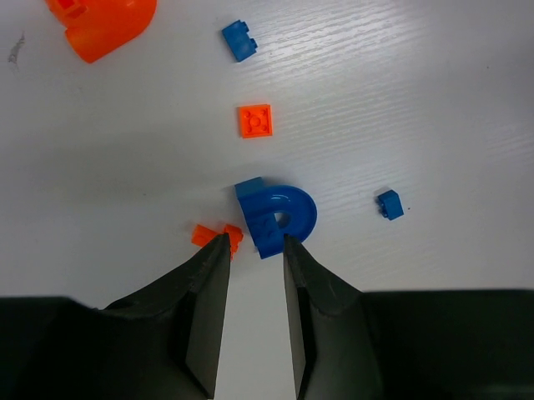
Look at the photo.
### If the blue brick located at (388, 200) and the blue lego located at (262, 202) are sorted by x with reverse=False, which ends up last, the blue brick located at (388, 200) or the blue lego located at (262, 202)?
The blue brick.

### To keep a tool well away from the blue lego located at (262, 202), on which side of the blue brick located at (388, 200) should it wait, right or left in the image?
Right.

